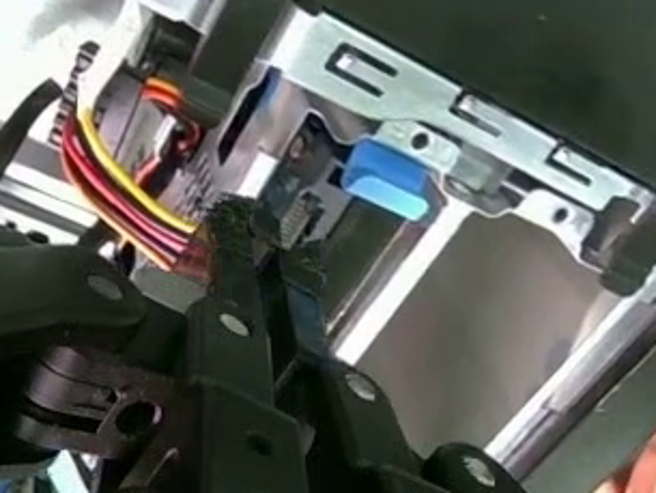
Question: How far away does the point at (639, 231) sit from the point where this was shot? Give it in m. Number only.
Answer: 0.180

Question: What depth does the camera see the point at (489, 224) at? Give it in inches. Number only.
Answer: 10.9

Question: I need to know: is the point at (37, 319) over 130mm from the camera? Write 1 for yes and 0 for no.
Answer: 0

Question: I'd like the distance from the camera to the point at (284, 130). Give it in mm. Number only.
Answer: 181

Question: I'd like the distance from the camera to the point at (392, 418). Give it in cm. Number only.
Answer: 12.4

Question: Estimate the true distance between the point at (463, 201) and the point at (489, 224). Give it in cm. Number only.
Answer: 9.7

